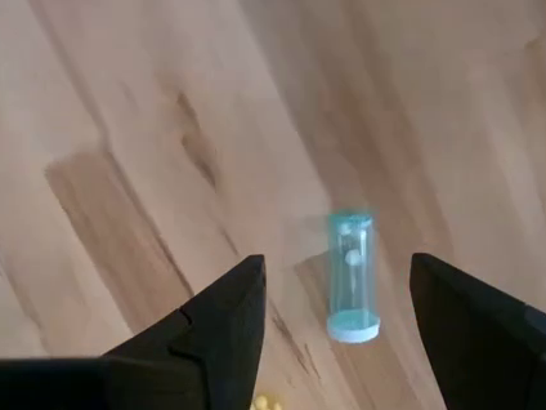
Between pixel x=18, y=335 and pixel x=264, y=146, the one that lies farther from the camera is pixel x=18, y=335.
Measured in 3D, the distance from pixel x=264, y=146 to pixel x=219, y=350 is 6.2 in.
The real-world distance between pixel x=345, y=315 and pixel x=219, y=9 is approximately 6.6 in.
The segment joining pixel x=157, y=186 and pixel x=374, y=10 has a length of 5.5 in.
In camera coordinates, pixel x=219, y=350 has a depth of 2.6 in.
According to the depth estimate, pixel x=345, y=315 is 8.8 in from the camera.
